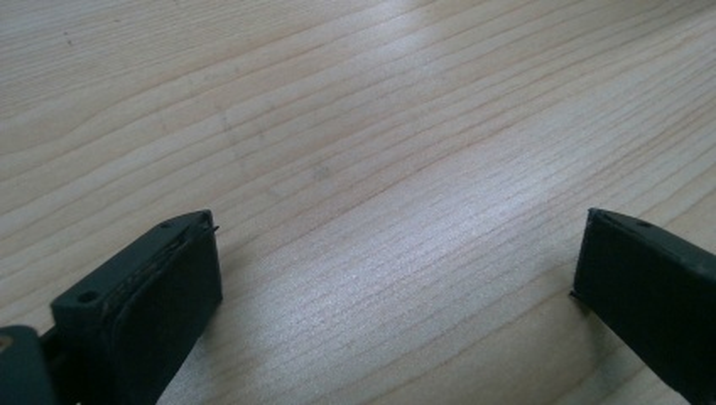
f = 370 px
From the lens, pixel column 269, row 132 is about 12.0 cm away.
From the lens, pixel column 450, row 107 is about 12.4 cm away.
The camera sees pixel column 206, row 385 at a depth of 8.8 cm.
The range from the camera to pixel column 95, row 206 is 10.9 cm.
